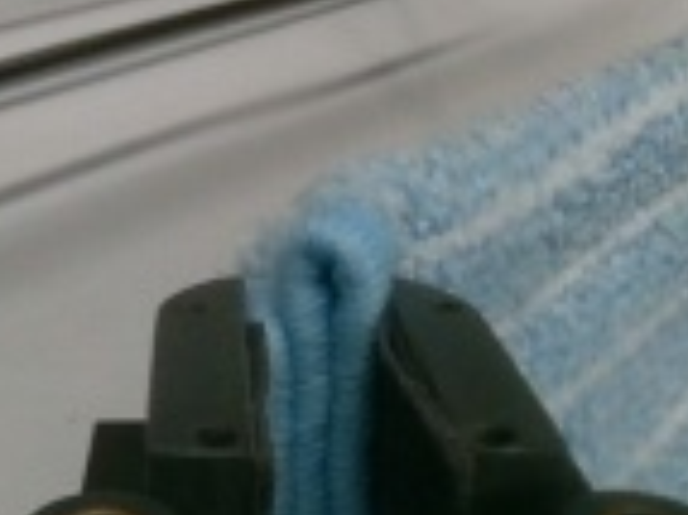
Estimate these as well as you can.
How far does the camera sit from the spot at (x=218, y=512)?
7.6 cm.
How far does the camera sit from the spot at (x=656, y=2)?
33.1 cm.
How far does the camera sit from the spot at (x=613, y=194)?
15.5 cm.
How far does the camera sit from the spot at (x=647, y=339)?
15.8 cm.
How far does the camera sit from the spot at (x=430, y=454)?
8.1 cm.
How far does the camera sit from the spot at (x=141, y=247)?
19.0 cm.
